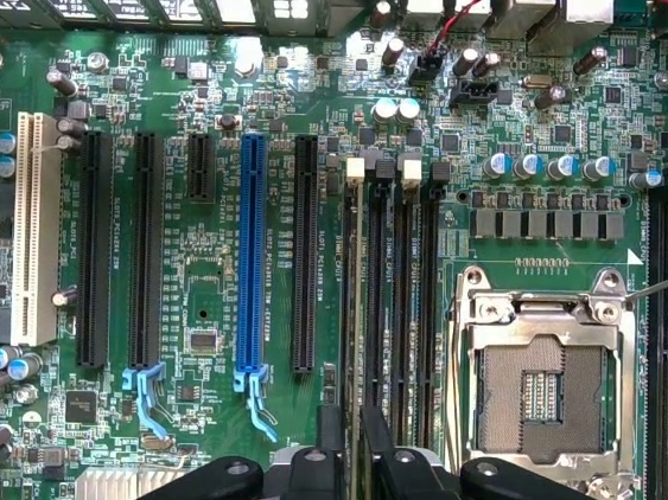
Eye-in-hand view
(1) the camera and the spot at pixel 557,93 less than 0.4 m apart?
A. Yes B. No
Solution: A
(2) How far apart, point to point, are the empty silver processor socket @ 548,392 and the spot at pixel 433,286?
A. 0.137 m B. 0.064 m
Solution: B
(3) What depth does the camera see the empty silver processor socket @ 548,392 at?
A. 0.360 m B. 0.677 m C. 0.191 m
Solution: C
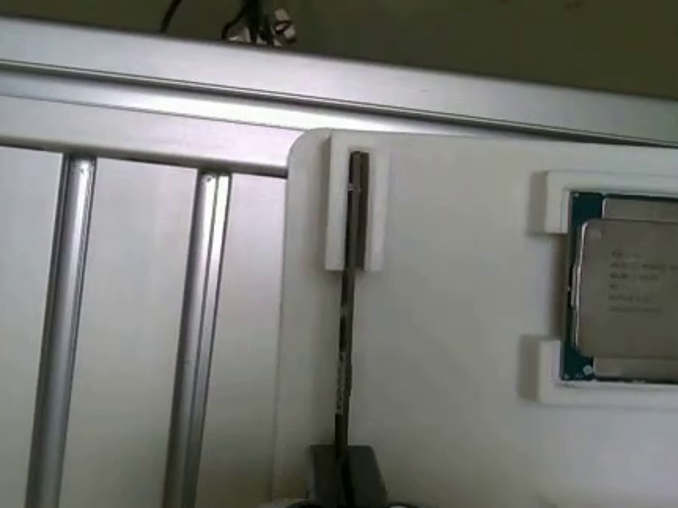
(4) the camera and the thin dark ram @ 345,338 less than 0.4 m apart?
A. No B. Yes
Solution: B
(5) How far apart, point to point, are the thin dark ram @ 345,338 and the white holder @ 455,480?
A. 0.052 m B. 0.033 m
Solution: A
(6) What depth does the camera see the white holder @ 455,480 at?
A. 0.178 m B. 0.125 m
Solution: A
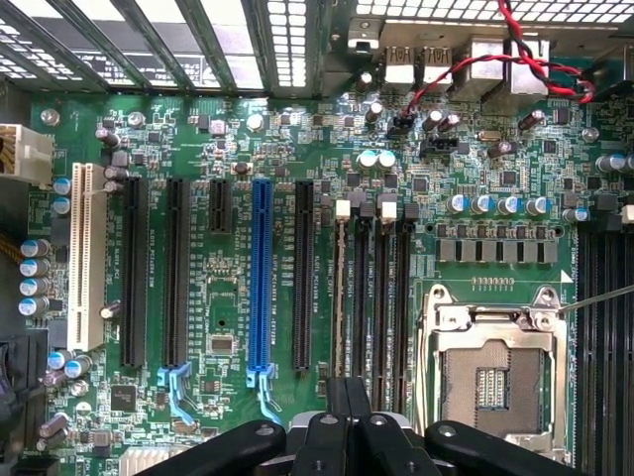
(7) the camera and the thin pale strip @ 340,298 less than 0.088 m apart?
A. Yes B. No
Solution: B
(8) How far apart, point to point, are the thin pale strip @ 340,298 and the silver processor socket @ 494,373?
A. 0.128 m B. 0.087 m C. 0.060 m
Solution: B
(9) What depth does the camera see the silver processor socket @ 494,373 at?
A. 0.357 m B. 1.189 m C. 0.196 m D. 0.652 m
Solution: C
